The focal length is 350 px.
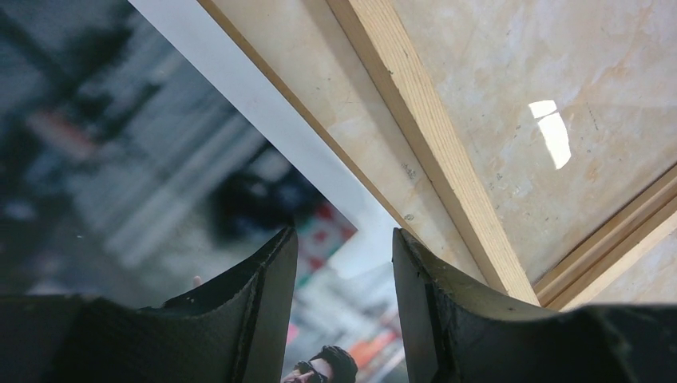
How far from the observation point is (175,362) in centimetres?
4.9

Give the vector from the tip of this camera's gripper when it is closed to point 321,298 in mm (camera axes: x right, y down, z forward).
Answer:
(-12, 36, 29)

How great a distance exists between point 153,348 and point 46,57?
0.12 meters

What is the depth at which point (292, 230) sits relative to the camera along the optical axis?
14.5cm

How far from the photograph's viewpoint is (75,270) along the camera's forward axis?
136mm

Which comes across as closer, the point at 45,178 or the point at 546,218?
the point at 45,178

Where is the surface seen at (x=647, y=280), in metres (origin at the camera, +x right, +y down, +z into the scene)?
(0.245, 0.072, 0.276)

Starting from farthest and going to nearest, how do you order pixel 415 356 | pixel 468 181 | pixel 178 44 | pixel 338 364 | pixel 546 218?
pixel 546 218
pixel 338 364
pixel 468 181
pixel 178 44
pixel 415 356

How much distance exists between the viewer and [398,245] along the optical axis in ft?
0.44

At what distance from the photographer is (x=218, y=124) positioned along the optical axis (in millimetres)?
136

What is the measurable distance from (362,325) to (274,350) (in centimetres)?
10.0

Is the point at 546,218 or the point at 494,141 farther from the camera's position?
the point at 546,218

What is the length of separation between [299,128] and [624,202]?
23.4 cm

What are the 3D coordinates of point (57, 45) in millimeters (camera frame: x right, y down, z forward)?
(-95, -48, 113)

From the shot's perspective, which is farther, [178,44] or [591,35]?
[591,35]

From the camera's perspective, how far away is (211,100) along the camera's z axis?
0.13 metres

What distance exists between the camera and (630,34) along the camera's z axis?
193mm

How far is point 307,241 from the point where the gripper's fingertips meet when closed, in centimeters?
2.4

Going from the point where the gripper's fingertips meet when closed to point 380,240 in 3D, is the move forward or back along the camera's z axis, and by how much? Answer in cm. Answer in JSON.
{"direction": "forward", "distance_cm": 2.8}

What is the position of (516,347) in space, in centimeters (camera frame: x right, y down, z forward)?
(2.4, 2.2, 4.8)

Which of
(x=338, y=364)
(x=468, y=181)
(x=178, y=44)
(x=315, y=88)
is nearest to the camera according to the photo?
(x=178, y=44)

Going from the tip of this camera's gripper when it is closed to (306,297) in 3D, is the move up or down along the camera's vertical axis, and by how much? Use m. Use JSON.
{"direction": "down", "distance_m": 0.034}

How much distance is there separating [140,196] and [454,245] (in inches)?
6.34

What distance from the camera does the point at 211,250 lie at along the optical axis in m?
0.15

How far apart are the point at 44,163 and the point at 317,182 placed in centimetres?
10.1

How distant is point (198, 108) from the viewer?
132mm

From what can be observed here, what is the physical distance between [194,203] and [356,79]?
0.09 meters
